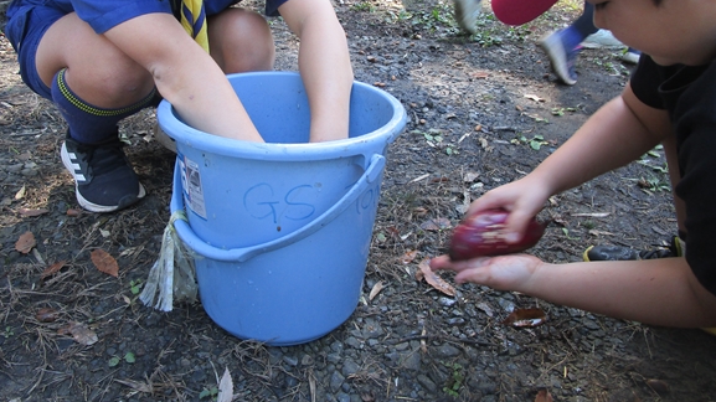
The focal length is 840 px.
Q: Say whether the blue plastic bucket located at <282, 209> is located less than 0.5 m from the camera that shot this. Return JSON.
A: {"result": false}
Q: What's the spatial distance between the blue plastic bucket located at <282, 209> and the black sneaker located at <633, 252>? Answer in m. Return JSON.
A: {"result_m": 0.59}
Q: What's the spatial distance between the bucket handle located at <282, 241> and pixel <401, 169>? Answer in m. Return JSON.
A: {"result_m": 0.59}
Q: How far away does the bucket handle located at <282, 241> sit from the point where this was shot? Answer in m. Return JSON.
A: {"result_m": 1.02}
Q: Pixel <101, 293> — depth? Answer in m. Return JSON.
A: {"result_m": 1.23}
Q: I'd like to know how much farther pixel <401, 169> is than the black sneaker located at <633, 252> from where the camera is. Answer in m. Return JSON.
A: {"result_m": 0.29}
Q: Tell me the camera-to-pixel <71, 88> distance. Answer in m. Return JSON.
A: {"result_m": 1.27}
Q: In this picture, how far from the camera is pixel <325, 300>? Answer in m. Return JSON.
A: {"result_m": 1.11}
